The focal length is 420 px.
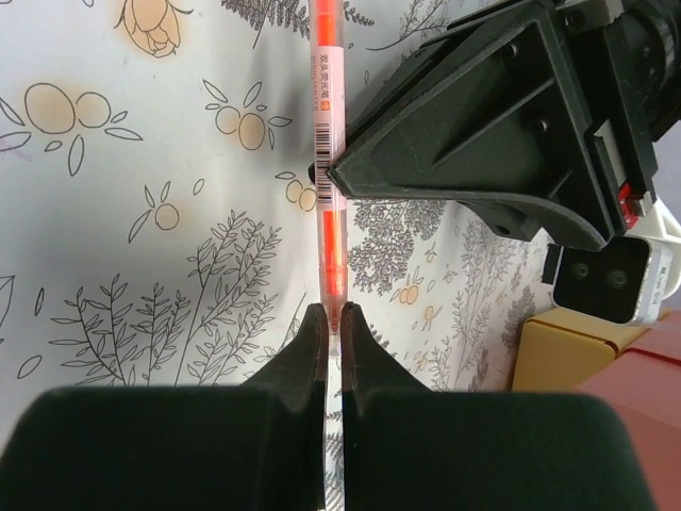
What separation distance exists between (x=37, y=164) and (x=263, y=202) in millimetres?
71

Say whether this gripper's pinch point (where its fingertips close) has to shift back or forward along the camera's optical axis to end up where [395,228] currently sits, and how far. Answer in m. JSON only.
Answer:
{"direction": "forward", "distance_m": 0.068}

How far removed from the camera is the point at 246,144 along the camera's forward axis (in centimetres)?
15.0

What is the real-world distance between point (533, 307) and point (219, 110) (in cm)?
33.1

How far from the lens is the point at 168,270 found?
139 millimetres

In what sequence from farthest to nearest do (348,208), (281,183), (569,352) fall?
(569,352)
(348,208)
(281,183)

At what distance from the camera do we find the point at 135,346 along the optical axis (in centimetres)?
13.7

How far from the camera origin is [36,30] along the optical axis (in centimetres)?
10.4

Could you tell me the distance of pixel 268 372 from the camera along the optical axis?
86 millimetres

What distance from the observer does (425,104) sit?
0.133 meters

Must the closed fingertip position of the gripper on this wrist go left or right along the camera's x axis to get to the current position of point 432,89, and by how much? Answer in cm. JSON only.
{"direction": "right", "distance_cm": 3.0}

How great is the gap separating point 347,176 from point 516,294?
26.4 centimetres

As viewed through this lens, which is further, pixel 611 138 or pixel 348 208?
pixel 348 208

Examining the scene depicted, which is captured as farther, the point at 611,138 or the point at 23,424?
the point at 611,138

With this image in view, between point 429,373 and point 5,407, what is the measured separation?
0.715 feet

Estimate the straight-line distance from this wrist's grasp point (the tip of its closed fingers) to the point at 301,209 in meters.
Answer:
0.049

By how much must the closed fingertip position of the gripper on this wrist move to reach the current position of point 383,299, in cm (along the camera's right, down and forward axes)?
(2.4, 0.2, 7.3)

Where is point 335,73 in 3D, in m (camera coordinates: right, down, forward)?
(-0.002, -0.056, 0.125)

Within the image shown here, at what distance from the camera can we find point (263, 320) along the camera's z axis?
0.560 ft

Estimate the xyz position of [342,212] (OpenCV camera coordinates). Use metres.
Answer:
(0.000, -0.015, 0.134)

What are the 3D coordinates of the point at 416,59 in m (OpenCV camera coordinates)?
(0.029, -0.078, 0.162)

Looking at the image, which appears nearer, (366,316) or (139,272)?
(139,272)

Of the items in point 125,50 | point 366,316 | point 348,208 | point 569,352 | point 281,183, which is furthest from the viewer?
point 569,352

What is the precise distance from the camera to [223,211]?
0.149m

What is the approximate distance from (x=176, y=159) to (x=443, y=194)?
0.089m

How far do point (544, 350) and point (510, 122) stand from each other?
25.1 centimetres

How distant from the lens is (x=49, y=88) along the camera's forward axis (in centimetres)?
10.8
